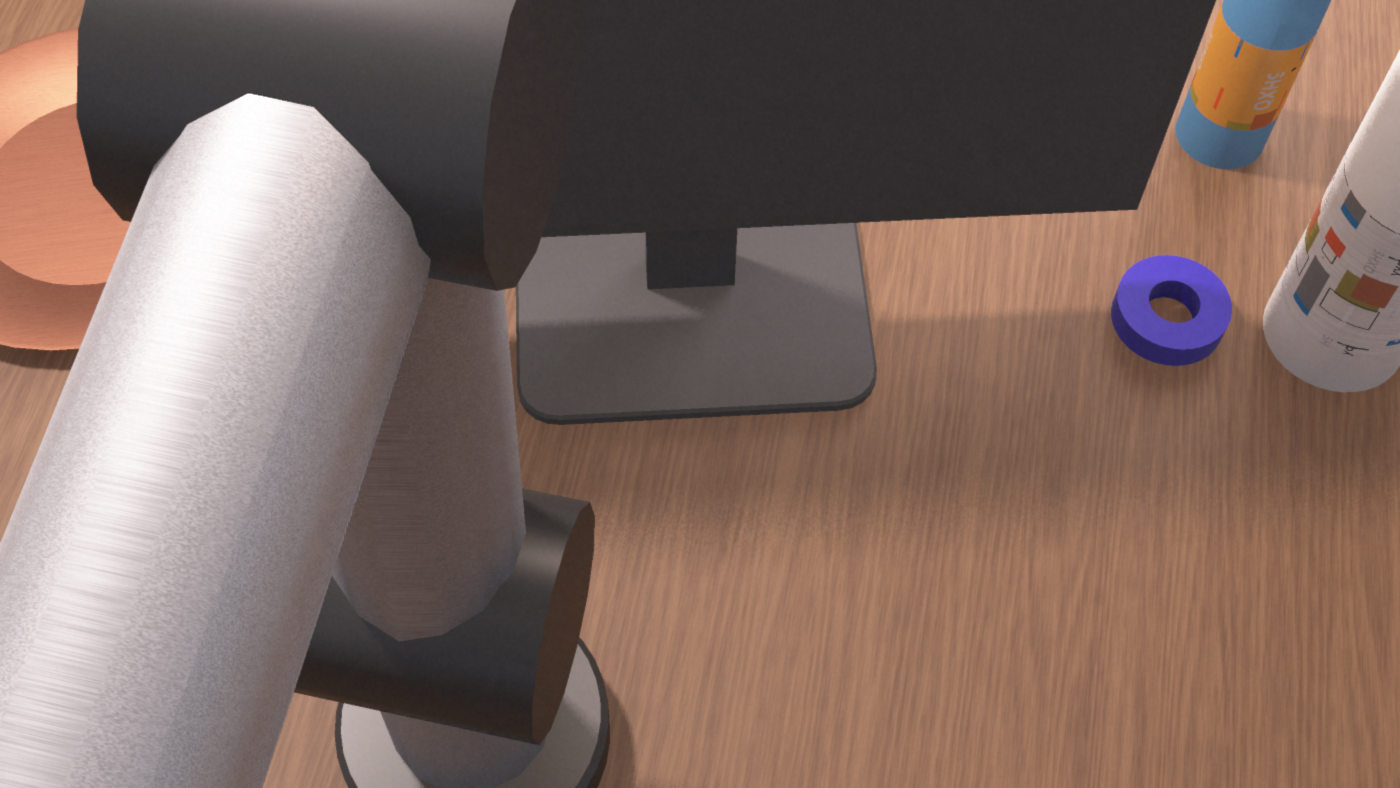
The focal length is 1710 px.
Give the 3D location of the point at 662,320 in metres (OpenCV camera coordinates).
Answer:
(-0.023, -0.046, 1.062)

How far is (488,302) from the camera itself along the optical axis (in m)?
0.583

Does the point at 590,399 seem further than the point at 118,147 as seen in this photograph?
Yes

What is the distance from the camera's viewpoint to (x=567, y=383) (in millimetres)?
1038

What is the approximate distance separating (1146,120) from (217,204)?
0.626 meters

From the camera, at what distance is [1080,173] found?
98.6 centimetres

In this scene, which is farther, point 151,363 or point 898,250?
point 898,250

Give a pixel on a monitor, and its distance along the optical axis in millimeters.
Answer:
[810,150], 952 millimeters

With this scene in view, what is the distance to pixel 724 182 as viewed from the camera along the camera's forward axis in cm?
97.1

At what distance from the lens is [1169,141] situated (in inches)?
45.45

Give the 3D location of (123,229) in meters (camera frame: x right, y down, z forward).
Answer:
(-0.371, -0.106, 1.101)

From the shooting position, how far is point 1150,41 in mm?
894

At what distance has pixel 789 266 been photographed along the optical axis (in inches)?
42.71

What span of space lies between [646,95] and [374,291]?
454 millimetres

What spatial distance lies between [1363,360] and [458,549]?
0.608m

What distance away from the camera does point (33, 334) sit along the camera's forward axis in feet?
3.430

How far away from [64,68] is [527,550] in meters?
0.633

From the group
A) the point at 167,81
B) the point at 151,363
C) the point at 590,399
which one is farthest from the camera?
the point at 590,399
